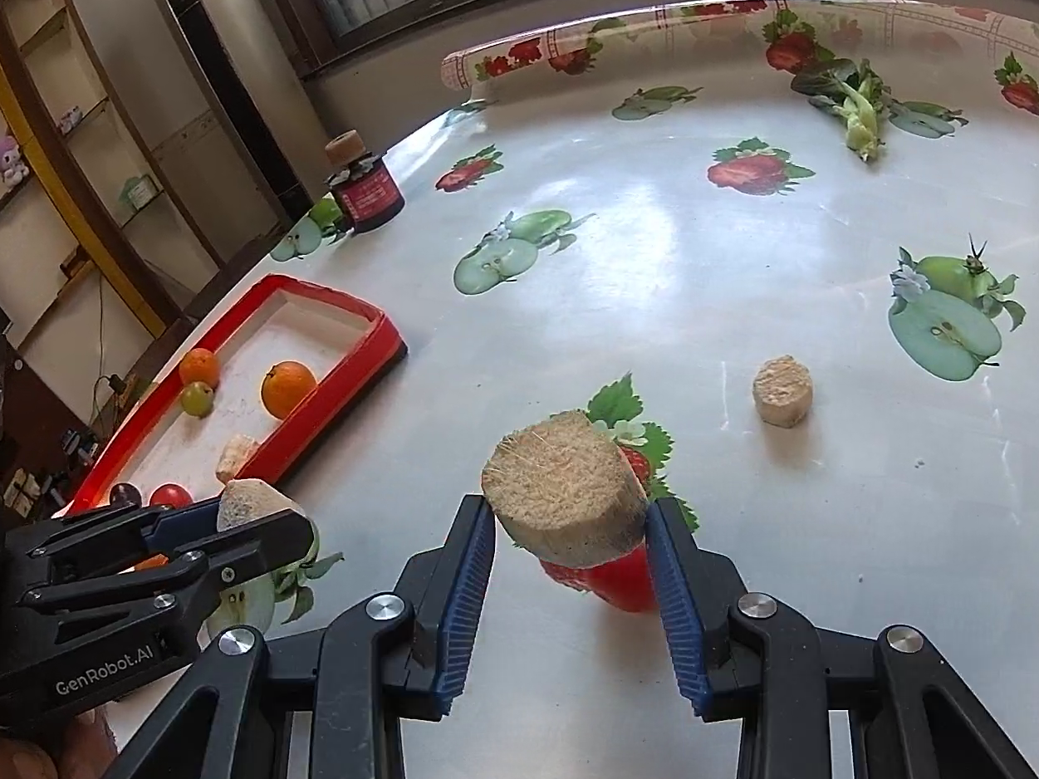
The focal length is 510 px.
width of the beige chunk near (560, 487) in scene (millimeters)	32
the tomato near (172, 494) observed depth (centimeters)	23
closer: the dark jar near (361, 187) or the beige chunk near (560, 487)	beige chunk
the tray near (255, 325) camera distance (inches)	15
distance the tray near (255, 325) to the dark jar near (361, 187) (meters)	0.15
